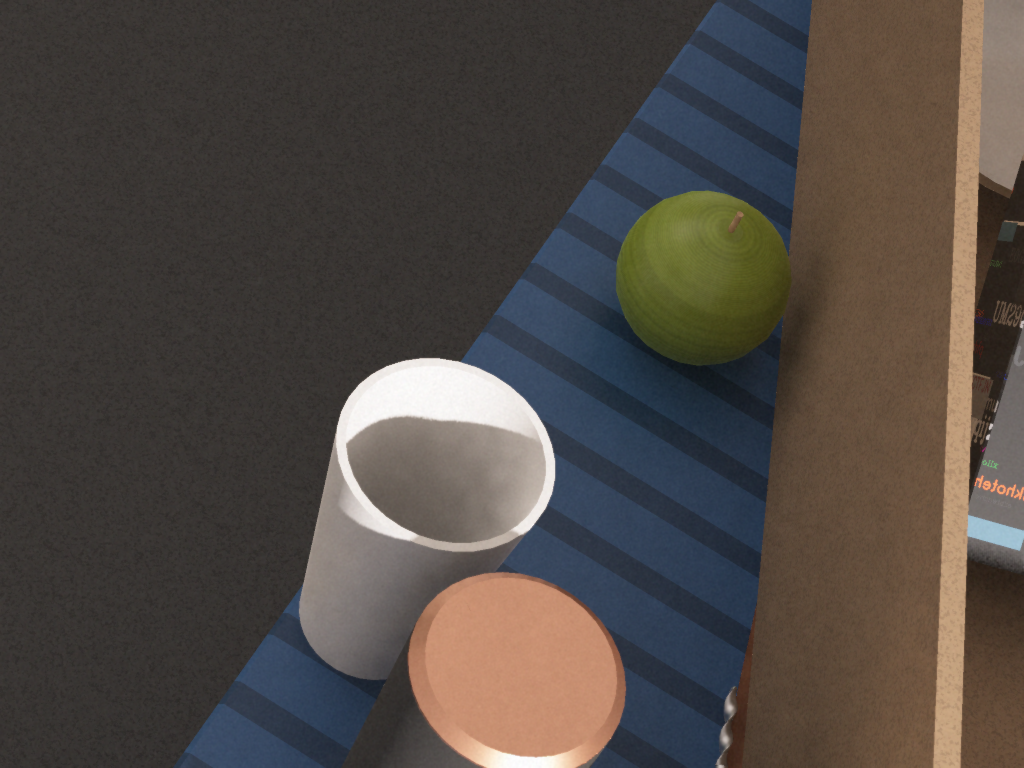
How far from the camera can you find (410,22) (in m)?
2.199

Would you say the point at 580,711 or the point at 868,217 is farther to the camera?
the point at 868,217

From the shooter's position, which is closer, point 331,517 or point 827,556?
point 331,517

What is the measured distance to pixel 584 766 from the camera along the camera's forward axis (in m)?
0.690

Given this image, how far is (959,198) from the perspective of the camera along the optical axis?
30.60 inches

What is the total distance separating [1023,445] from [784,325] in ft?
0.422

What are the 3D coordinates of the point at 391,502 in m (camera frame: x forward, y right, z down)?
(0.814, -0.041, 0.040)

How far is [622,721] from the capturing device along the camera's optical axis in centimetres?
83.4

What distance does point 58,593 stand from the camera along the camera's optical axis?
178.4 cm

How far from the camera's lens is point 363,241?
204.5cm

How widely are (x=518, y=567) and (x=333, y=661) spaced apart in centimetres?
8.3

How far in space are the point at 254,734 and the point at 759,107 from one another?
37.6 cm

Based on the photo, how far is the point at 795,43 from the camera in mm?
1044

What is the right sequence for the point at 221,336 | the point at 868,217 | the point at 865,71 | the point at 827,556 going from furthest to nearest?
the point at 221,336
the point at 865,71
the point at 868,217
the point at 827,556

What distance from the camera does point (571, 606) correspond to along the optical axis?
0.709 meters

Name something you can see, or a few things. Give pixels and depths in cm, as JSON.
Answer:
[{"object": "cup", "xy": [430, 482], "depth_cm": 80.3}]

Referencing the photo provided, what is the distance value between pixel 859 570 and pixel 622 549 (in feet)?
0.419

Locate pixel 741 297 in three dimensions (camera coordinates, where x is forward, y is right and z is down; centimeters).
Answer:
(88.5, 8.5, -3.2)
